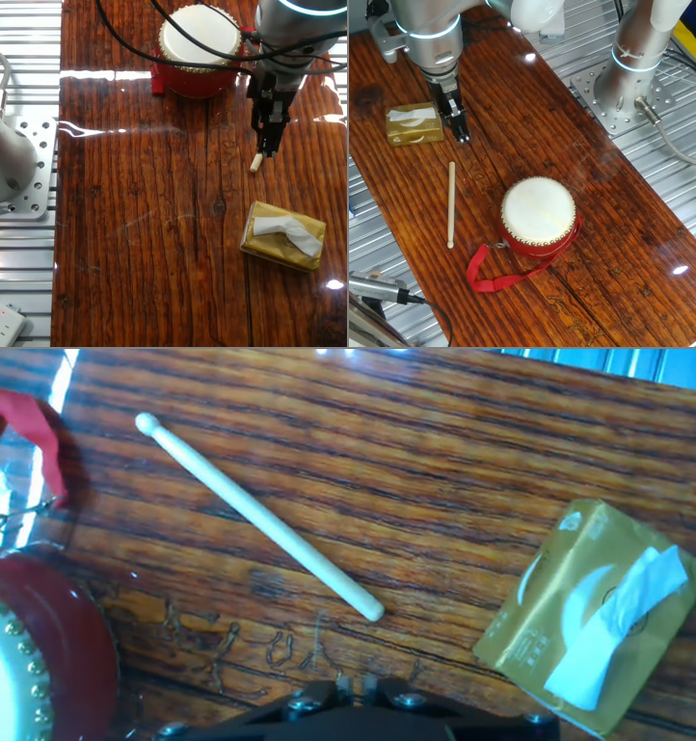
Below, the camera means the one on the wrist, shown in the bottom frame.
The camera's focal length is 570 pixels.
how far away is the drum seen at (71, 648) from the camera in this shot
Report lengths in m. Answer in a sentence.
Measured from the camera, the drum seen at (71, 648) is 0.354 m away.

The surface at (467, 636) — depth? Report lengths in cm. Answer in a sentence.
From where the picture was taken, the surface at (467, 636) is about 42.4 cm away.

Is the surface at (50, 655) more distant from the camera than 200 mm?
yes

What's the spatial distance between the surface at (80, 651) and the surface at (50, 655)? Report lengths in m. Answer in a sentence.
From the surface at (80, 651) to the surface at (50, 655) it is 0.026 m.

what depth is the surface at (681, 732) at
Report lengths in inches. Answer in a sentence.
The surface at (681, 732) has a depth from the camera of 16.5 in.

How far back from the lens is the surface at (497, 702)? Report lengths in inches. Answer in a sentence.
From the lens, the surface at (497, 702) is about 16.7 in away.

